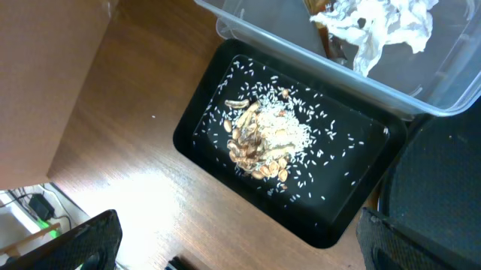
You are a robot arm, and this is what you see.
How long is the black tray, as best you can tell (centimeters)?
approx. 28.1 cm
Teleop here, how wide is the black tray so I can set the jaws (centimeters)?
approx. 20.0 cm
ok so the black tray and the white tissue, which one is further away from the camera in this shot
the black tray
